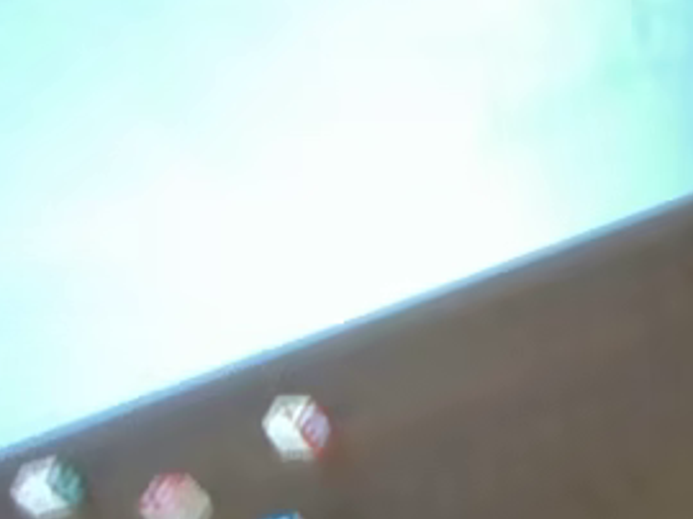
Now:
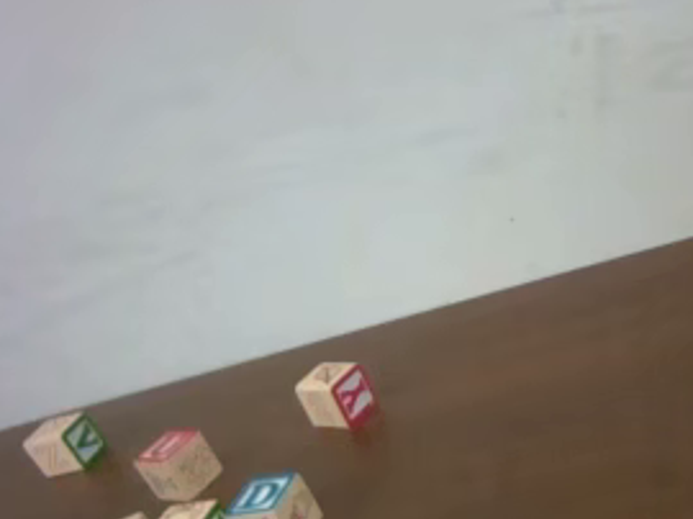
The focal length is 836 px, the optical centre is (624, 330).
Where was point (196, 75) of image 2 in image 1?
[109, 159]
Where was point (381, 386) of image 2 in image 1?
[335, 414]
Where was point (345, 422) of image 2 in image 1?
[311, 452]
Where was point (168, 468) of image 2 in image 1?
[168, 511]
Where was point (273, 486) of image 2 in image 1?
out of view
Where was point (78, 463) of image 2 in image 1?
[67, 505]
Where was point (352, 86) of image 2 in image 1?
[260, 153]
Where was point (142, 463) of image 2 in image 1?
[143, 508]
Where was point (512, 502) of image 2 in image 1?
[475, 518]
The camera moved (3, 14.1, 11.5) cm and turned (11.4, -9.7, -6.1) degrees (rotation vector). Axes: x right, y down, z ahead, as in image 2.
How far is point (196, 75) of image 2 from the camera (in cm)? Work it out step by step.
Match in image 1: (109, 159)
Lens distortion: small
With the camera's turn undone = (109, 159) rotated by (-11.4, 9.7, 6.1) degrees = (307, 294)
Parallax in y = 294 - 75 = 219 px
Pixels from centre = 294 - 330 = -36 px
Depth = (focal length * move down - pixels from centre * move ahead) / parallax = (836 * 14.1 - (-36) * 11.5) / 219 = (11787.6 - (-414)) / 219 = 12201.6 / 219 = 55.7 cm
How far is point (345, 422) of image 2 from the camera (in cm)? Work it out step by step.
Match in image 1: (311, 452)
Lens distortion: small
With the camera's turn undone = (311, 452) rotated by (-11.4, 9.7, 6.1) degrees = (434, 592)
Parallax in y = 592 - 422 = 170 px
Pixels from centre = 592 - 330 = 262 px
Depth = (focal length * move down - pixels from centre * move ahead) / parallax = (836 * 14.1 - 262 * 11.5) / 170 = (11787.6 - 3013) / 170 = 8774.6 / 170 = 51.6 cm
